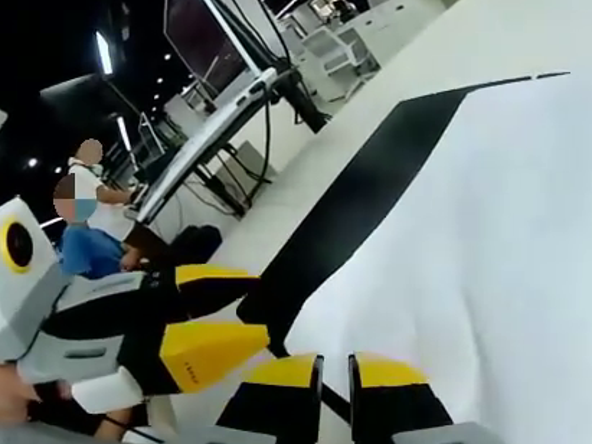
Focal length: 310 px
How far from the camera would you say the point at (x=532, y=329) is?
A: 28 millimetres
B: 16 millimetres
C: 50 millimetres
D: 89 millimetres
D
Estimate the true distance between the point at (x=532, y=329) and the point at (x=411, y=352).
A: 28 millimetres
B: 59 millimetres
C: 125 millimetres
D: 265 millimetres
B
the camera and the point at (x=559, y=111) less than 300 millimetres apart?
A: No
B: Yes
B
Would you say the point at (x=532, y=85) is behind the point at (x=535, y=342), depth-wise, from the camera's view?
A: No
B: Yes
B
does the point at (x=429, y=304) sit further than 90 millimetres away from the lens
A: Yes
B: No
A
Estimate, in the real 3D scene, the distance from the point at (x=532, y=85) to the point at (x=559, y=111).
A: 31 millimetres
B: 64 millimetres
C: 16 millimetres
B
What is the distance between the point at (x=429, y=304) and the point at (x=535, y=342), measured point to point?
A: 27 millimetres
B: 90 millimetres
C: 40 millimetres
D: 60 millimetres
D
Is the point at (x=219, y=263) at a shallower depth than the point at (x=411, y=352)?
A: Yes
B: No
B
